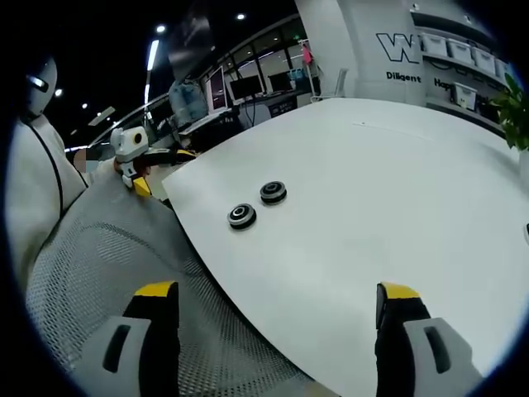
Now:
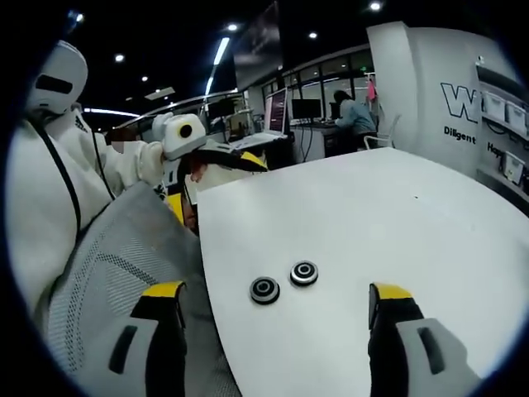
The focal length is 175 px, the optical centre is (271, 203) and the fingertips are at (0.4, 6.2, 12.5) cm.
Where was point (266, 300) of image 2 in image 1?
[244, 222]
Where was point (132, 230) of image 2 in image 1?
[109, 205]
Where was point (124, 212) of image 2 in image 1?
[99, 194]
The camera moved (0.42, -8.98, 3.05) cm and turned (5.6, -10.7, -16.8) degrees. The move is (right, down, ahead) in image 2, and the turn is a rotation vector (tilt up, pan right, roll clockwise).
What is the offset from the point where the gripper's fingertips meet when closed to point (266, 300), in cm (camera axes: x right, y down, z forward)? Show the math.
Same point in image 1: (244, 222)
Lens distortion: too large to triangulate
Depth ≈ 21.5 cm
Right of the camera ≈ -0.7 cm
Down from the camera ≈ 13.4 cm
From the fingertips = (right, down, depth) - fingertips = (-0.7, 13.4, 21.5) - (0.4, 6.2, 12.5) = (-1.1, 7.2, 9.0) cm
If I closed now, would that point be between the fingertips? no
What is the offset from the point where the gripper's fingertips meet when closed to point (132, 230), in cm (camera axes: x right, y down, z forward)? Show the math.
Same point in image 1: (109, 205)
Lens distortion: too large to triangulate
Depth ≈ 20.4 cm
Right of the camera ≈ -21.4 cm
Down from the camera ≈ 4.2 cm
From the fingertips = (right, down, depth) - fingertips = (-21.4, 4.2, 20.4) - (0.4, 6.2, 12.5) = (-21.8, -2.0, 7.9) cm
If I closed now, would that point be between the fingertips? no
